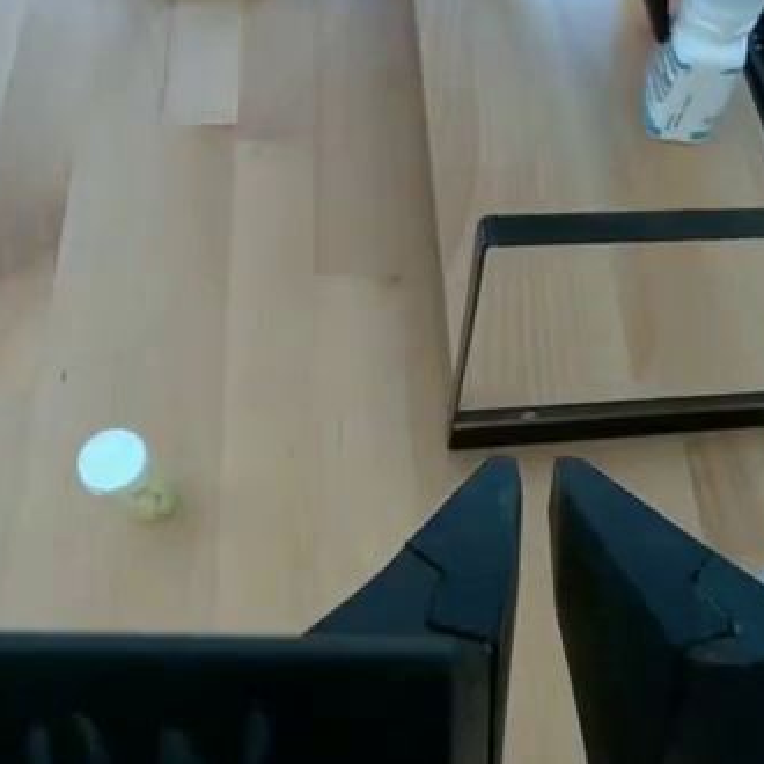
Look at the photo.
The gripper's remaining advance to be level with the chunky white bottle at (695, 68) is 0.318 metres.
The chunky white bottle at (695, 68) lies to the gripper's right.
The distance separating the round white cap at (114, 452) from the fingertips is 0.252 metres.
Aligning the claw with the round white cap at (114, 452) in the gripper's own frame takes 0.156 metres left and 0.085 metres down.
